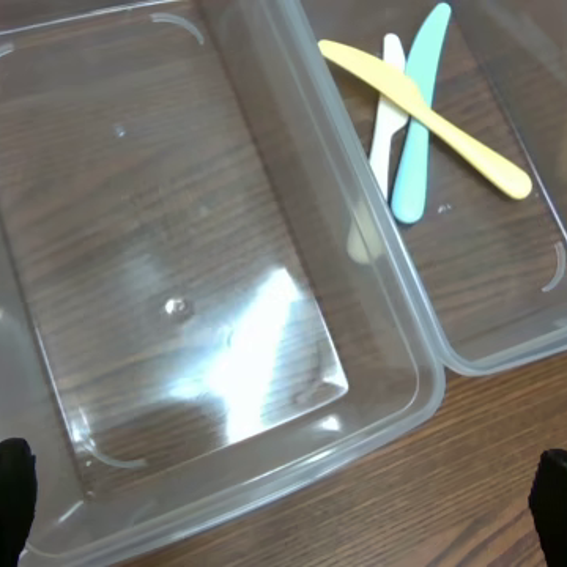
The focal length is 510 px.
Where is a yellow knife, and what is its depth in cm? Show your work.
Position in the image: (381, 76)
Endpoints: (332, 41), (531, 191)
Apparent size = √((531 - 332)² + (191 - 41)²) = 249 px
True size ≈ 16.9 cm
Depth = focal length × true size / apparent size = 510 × 16.9 / 249 = 34.6 cm
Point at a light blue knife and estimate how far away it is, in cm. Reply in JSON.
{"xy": [427, 49], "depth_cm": 36.4}
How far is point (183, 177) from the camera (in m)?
0.32
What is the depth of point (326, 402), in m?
0.30
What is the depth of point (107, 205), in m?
0.31
